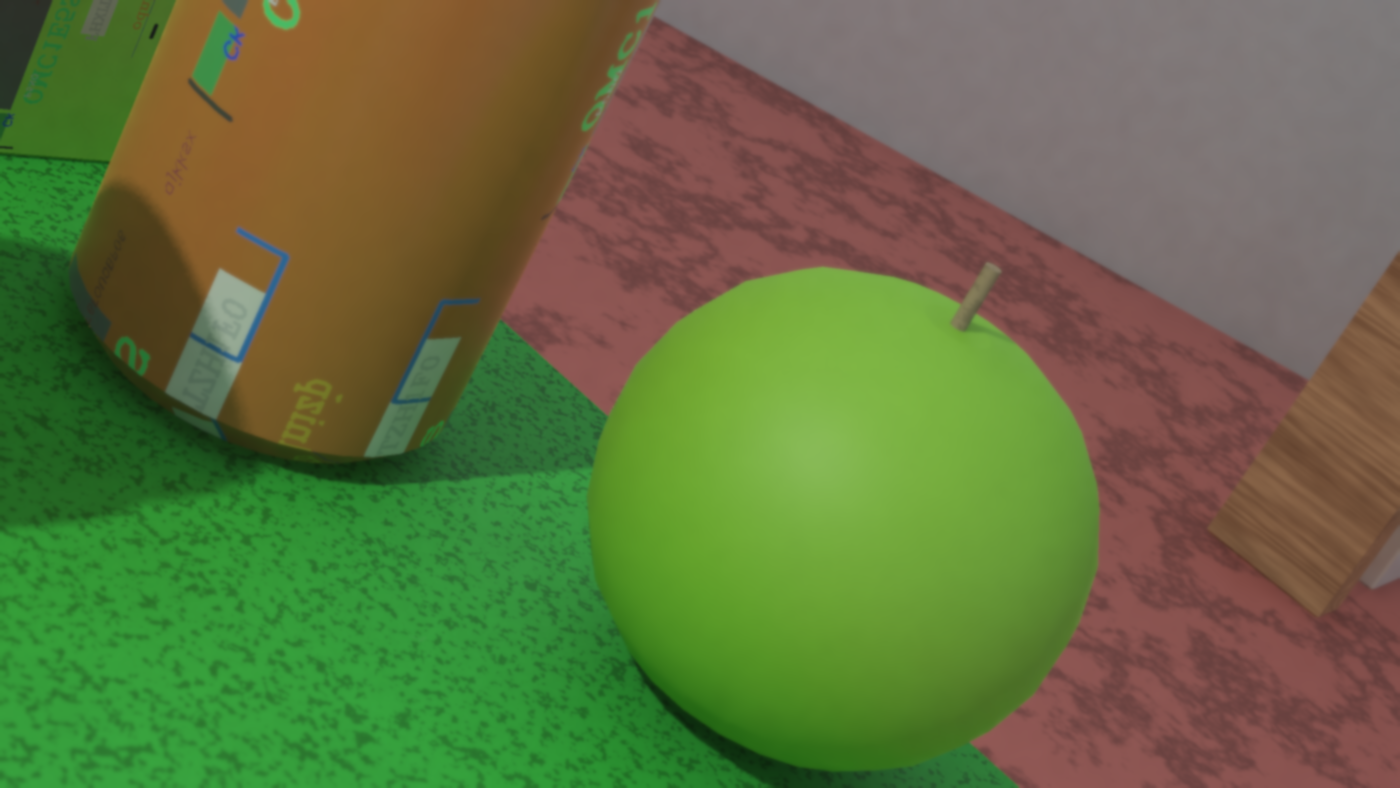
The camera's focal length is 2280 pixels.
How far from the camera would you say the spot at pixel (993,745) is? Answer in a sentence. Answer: The distance from the camera to the spot at pixel (993,745) comes out to 6.6 feet.
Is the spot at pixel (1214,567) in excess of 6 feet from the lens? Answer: yes
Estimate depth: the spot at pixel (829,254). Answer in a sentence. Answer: Relative to the camera, the spot at pixel (829,254) sits at a depth of 9.4 feet.
